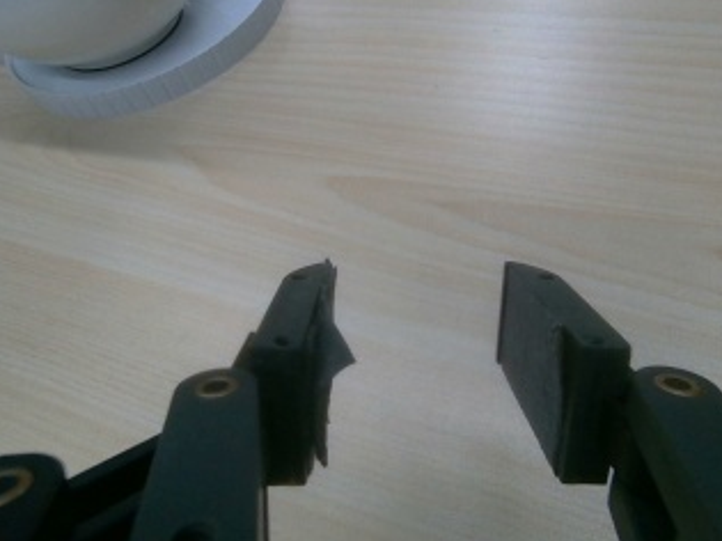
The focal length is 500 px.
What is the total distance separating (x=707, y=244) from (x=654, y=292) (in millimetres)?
27

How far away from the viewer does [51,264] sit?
222mm

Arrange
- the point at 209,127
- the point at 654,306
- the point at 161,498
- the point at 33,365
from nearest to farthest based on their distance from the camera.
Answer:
the point at 161,498 < the point at 654,306 < the point at 33,365 < the point at 209,127

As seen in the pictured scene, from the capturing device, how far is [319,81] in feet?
0.82

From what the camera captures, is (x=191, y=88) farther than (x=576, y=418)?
Yes

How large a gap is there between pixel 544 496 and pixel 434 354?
5.2cm

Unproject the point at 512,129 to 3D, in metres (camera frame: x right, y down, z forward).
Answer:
(0.064, -0.060, 0.208)

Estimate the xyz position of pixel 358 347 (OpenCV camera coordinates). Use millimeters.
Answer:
(-1, 26, 172)

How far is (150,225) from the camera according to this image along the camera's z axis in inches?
8.73

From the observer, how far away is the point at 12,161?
0.878 feet

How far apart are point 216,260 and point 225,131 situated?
7.6cm

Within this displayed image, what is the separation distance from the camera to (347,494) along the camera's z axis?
14.9 cm

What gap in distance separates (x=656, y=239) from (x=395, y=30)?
0.553ft

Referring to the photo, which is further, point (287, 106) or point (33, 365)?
point (287, 106)

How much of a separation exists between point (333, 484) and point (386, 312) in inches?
2.31

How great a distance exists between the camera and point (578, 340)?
7.4 cm

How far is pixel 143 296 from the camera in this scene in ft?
0.66

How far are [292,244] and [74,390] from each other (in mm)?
97

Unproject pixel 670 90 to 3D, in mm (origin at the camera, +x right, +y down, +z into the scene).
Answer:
(128, -75, 202)

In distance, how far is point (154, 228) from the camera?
220 mm

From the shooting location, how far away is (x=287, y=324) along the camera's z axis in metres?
0.08

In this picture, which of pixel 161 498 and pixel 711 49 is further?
pixel 711 49

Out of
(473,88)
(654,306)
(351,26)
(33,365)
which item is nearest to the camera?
(654,306)
